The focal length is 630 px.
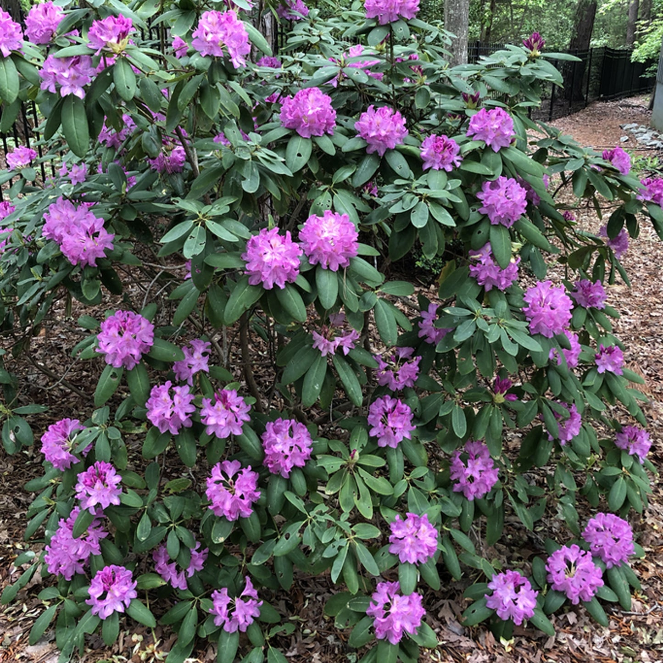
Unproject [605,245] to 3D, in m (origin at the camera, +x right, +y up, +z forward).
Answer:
(1.09, 0.34, 2.50)

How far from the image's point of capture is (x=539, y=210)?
2.23 m

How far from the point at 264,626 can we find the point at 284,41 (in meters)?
3.79

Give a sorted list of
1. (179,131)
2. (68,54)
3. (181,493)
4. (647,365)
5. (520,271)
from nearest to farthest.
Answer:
(68,54), (179,131), (181,493), (647,365), (520,271)

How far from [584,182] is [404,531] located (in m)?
1.34

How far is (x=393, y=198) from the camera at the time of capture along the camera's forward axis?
5.97 ft

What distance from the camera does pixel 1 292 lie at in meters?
2.38

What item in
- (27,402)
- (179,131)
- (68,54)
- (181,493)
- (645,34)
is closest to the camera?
(68,54)

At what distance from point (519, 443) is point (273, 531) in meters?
1.72

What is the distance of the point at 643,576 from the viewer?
258 centimetres

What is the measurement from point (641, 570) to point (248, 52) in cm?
249

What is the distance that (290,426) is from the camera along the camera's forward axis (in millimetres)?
2049

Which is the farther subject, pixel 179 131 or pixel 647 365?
pixel 647 365

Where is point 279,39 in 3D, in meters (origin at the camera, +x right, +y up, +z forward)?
(-0.39, 2.18, 4.68)

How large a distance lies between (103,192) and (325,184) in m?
0.75

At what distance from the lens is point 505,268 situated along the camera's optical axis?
1950mm

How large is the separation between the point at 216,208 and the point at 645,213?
61.8 inches

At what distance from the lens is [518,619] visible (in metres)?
2.15

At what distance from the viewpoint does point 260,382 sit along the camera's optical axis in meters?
3.30

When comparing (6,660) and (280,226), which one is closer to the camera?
(6,660)

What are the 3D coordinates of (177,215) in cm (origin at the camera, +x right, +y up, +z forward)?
(-50, 38, 205)

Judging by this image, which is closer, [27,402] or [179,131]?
[179,131]

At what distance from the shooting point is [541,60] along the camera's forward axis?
6.86 ft
